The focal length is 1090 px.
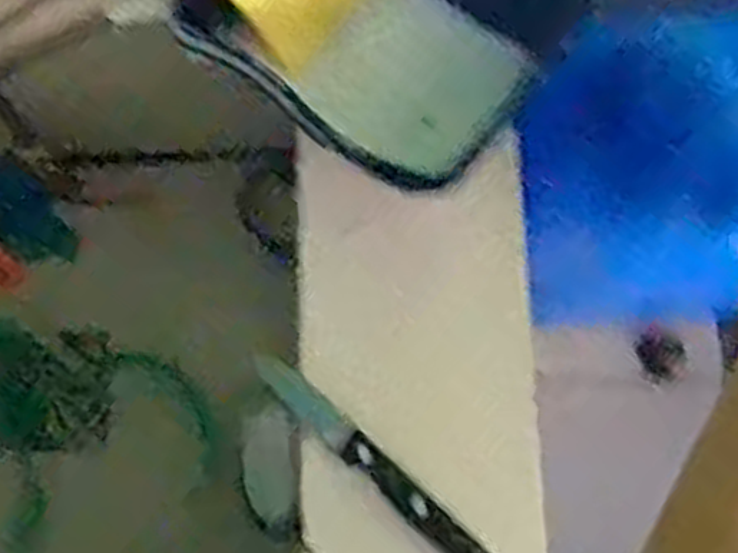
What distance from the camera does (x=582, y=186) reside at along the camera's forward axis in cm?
85.9

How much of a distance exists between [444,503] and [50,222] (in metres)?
0.55

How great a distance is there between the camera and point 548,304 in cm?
92.9

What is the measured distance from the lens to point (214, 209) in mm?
1036

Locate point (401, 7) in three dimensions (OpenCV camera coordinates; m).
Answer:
(0.020, -0.165, 0.662)

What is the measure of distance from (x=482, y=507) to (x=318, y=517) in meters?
0.09

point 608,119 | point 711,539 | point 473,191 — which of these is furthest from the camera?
point 608,119

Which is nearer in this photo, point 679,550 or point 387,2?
point 679,550

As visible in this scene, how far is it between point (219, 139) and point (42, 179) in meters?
0.17

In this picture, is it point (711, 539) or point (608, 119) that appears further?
point (608, 119)

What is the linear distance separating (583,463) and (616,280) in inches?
6.32

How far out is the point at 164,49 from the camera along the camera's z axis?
38.44 inches

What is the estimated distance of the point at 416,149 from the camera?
2.189 ft

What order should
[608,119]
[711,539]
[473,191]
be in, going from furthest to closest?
[608,119] → [473,191] → [711,539]

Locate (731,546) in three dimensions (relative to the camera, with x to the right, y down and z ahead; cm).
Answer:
(14.3, 10.6, 44.4)

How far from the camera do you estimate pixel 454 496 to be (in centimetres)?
61.4

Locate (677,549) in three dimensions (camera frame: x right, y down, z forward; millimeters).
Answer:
(124, 110, 453)

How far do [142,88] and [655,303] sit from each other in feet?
1.62

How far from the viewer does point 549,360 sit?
0.96m

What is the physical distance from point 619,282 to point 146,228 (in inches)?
17.21

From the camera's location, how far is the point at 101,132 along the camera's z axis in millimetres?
998

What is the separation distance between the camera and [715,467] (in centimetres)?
46.8
